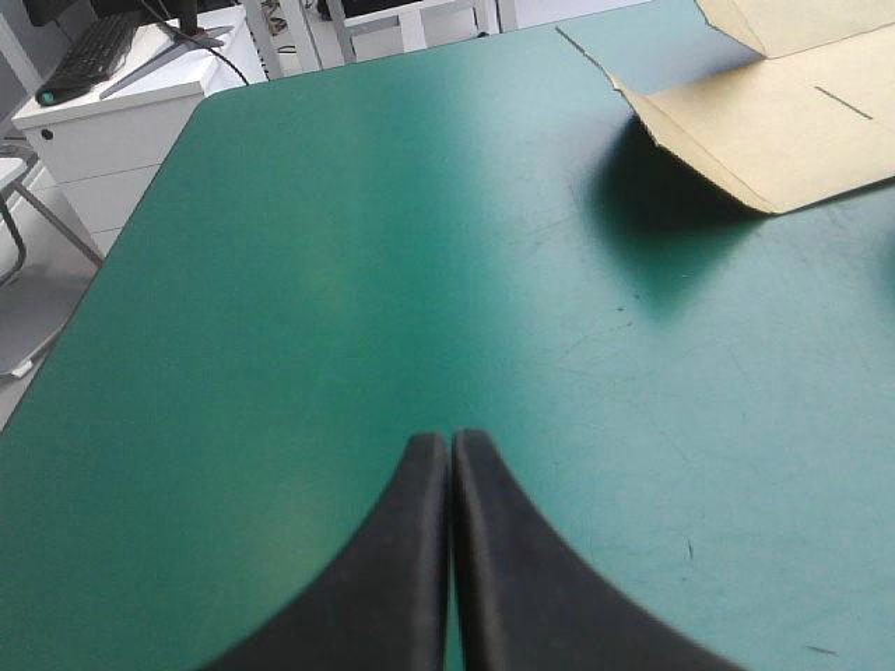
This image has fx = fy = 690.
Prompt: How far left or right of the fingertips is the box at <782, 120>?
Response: Right: 229 millimetres.

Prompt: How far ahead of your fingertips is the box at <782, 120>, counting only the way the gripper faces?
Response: 376 millimetres.

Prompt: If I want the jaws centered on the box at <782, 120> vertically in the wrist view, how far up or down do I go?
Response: Up: 20 millimetres.

